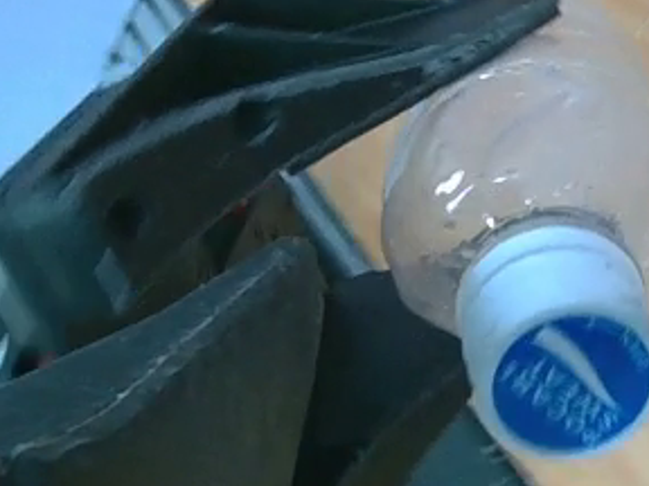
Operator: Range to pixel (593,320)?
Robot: 13.6 cm.
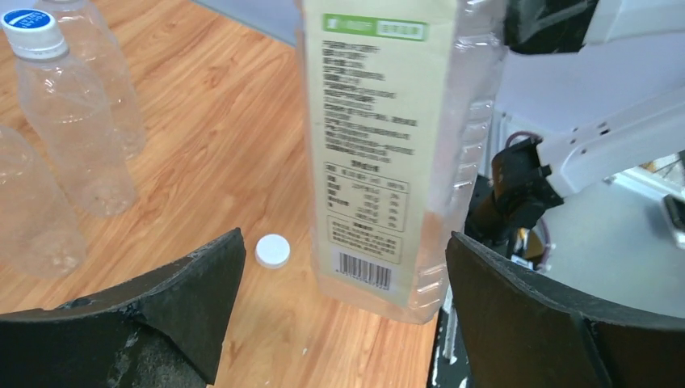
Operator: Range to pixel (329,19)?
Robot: 12.2 cm.
